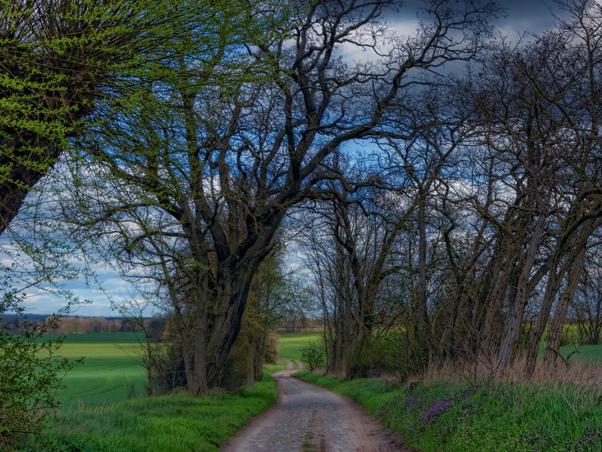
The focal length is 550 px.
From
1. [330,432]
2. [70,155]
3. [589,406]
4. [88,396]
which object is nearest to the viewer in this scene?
[70,155]

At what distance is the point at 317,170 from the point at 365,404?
339 inches

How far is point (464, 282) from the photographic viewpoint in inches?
608

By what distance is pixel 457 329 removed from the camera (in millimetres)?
15415

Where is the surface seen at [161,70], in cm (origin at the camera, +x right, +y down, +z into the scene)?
(-134, -150, 552)

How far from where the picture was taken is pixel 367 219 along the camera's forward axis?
27860 millimetres

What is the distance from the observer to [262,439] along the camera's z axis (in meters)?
12.9

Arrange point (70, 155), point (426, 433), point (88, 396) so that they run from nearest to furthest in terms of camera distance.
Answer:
point (70, 155), point (426, 433), point (88, 396)

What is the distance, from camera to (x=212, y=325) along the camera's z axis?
56.1ft

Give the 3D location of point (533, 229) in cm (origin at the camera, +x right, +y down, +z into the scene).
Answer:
(560, 9, 1293)

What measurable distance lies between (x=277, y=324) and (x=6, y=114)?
86.1ft

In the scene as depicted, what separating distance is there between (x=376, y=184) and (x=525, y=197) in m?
4.73

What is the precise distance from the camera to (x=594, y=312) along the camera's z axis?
1719cm

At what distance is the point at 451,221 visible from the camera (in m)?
16.4

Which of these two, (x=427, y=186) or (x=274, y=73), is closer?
(x=274, y=73)

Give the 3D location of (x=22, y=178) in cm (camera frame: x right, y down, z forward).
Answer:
(-300, -51, 627)

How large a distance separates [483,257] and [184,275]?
9.16 m

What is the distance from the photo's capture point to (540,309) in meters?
11.8

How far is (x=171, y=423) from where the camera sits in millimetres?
11107

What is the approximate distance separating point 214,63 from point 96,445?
539 centimetres

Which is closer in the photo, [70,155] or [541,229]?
[70,155]

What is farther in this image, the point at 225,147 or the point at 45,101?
the point at 225,147

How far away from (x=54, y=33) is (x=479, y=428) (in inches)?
305
